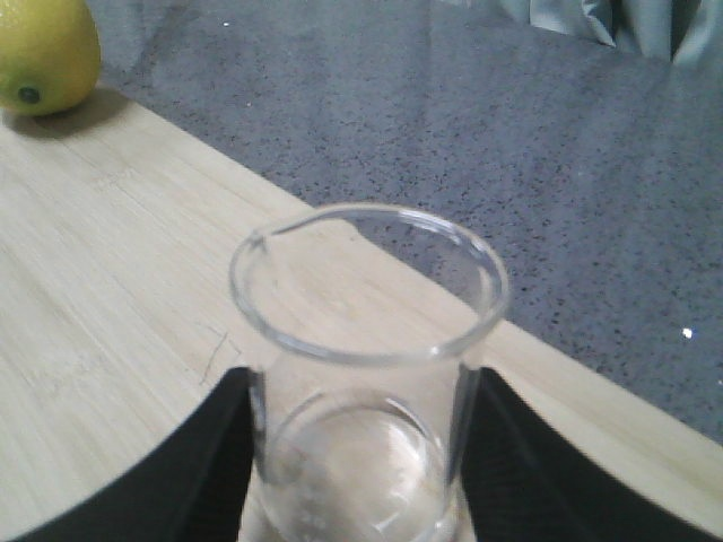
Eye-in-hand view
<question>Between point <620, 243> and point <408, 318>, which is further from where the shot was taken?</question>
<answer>point <620, 243></answer>
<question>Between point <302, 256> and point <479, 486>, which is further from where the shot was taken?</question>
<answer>point <302, 256></answer>
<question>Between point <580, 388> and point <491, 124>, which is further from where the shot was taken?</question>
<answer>point <491, 124></answer>
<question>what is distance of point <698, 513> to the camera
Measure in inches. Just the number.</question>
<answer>4.9</answer>
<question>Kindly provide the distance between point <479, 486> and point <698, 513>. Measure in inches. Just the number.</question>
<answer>2.4</answer>
